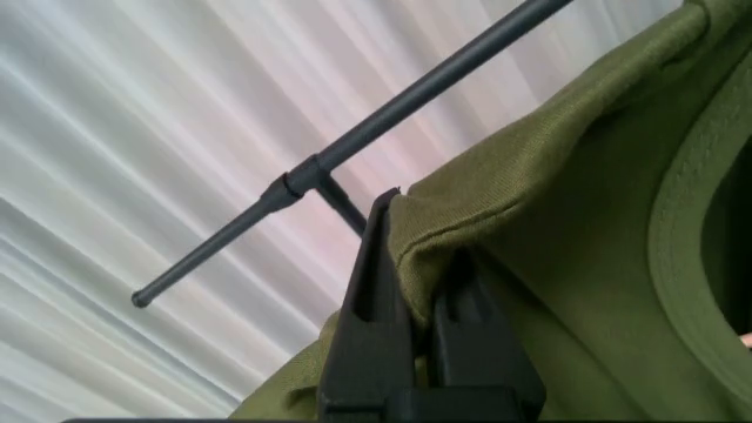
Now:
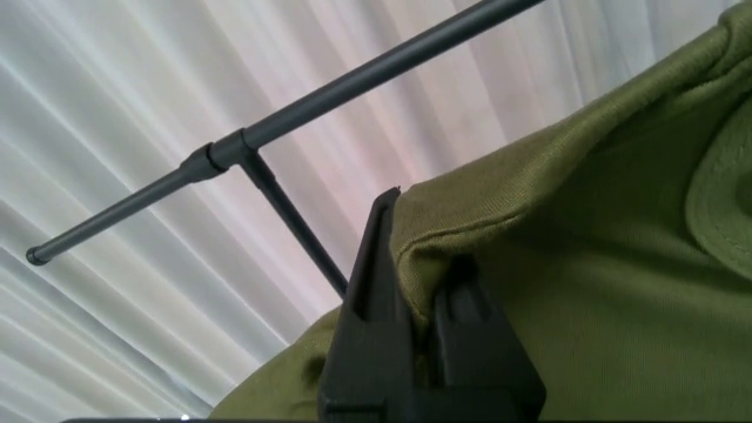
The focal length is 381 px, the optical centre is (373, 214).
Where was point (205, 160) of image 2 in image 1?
[283, 189]
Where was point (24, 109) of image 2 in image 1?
[104, 175]
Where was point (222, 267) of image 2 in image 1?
[289, 296]
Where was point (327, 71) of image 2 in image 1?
[367, 92]
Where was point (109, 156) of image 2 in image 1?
[178, 205]
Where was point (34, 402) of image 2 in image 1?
out of view
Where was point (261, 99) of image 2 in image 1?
[309, 130]
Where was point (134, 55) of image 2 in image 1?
[191, 110]
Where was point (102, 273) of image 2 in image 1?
[181, 315]
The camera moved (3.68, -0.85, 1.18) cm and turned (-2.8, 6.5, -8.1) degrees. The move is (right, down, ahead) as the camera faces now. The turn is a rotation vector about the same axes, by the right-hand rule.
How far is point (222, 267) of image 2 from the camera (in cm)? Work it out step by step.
Match in image 1: (289, 296)
Lens distortion: small
Corrected for the turn = (289, 296) rotated by (2.8, -6.5, 8.1) degrees = (234, 263)
Parallax in x = 234 - 222 = 12 px
Pixels from centre = 234 - 373 = -139 px
Depth = (focal length * move right - pixels from centre * move ahead) / parallax = (381 * 3.68 - (-139) * 1.18) / 12 = (1402.08 - (-164.02)) / 12 = 1566.1 / 12 = 130.5 cm
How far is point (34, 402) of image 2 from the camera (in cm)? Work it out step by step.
Match in image 1: out of view, so can't triangulate
Estimated depth ≈ 166.3 cm
